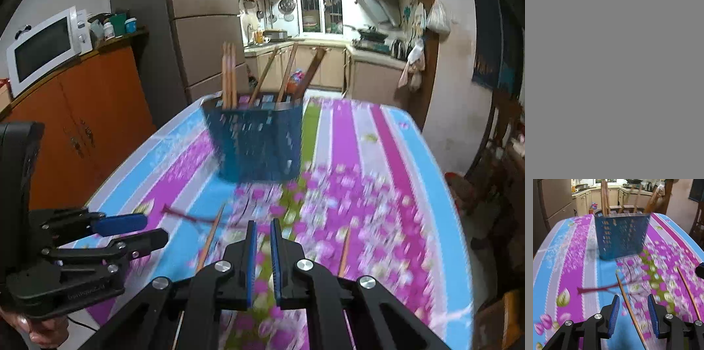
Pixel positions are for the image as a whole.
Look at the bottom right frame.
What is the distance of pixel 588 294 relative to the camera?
235 millimetres

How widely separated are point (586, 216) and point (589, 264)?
435mm

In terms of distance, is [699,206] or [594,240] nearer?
[594,240]

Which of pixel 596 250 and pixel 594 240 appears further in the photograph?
pixel 594 240

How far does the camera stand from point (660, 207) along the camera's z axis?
53.33 inches

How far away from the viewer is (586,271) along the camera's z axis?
0.283 metres

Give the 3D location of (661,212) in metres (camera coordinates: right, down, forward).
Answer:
(0.666, -0.857, 1.390)

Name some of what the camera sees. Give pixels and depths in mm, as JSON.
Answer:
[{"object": "flowered tablecloth", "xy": [567, 257], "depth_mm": 325}, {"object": "wooden chair", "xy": [702, 219], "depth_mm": 1274}, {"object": "blue perforated utensil basket", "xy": [622, 235], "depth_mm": 253}]

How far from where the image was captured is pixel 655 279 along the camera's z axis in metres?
0.260

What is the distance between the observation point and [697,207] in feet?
3.875

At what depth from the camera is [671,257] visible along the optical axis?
32.3 cm

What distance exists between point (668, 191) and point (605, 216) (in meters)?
1.471

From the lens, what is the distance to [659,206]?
1373 mm

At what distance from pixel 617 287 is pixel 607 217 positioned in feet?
0.544

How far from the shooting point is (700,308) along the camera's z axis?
189 mm

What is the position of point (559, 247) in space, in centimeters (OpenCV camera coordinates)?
(-24.4, -7.1, 36.6)

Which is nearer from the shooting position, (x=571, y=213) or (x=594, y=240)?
(x=594, y=240)

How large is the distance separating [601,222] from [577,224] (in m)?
0.364
